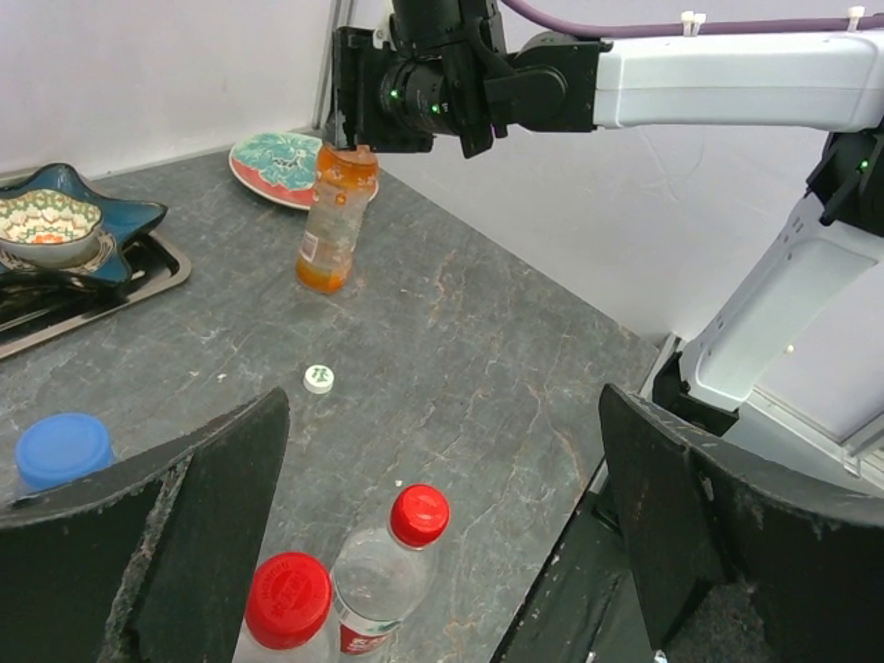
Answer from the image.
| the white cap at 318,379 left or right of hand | left |
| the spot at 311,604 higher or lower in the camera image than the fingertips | lower |
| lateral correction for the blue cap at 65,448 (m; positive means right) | -0.155 |
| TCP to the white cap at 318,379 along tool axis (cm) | 23.7 |
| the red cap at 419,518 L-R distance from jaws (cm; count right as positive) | -1.5 |
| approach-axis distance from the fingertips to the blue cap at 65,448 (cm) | 2.2 |
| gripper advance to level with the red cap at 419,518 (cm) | 2.9 |
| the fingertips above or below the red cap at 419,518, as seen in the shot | above |
